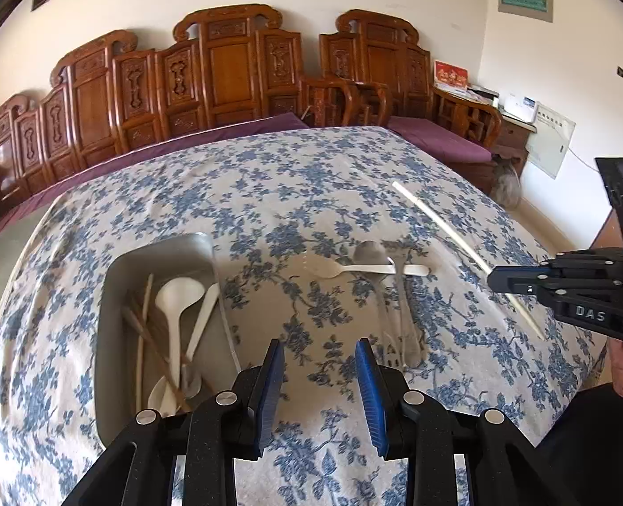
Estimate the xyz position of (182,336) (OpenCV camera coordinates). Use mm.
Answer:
(-125, 77, 231)

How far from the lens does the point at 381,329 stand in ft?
0.811

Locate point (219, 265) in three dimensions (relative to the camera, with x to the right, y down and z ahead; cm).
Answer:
(-10.8, 1.4, 30.7)

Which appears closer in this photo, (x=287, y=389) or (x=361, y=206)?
(x=287, y=389)

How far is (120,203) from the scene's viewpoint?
43.1cm

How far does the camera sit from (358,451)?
0.534 ft

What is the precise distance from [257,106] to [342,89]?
52.0cm

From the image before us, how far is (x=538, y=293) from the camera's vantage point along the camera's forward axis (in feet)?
0.457

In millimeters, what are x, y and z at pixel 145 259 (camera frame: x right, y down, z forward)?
(-182, 3, 260)

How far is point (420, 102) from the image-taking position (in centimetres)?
136.5

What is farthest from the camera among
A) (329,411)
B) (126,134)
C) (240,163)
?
(126,134)

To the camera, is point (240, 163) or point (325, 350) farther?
point (240, 163)

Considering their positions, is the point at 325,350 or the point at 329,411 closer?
the point at 329,411

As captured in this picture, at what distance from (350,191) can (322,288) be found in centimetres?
21.7

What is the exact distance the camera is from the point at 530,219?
138.9 centimetres

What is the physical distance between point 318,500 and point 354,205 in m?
0.374

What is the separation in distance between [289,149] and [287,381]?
50.6 cm

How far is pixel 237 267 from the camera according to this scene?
0.306m

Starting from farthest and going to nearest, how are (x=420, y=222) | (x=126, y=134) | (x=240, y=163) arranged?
(x=126, y=134), (x=240, y=163), (x=420, y=222)

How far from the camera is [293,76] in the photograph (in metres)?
1.141

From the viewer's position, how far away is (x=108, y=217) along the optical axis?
397 mm

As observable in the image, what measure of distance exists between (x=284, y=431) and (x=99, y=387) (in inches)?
5.94

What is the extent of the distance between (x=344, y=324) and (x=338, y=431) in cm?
10.3
